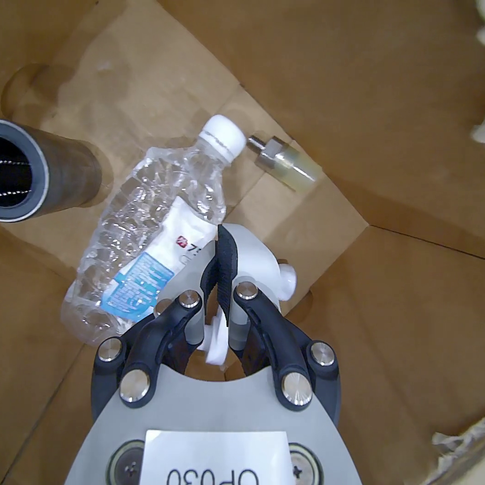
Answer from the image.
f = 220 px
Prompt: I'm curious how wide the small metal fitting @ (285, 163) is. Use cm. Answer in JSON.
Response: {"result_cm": 2.7}

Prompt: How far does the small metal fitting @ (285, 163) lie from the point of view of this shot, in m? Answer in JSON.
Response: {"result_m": 0.165}

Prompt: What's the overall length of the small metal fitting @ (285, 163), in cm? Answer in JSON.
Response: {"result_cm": 6.2}

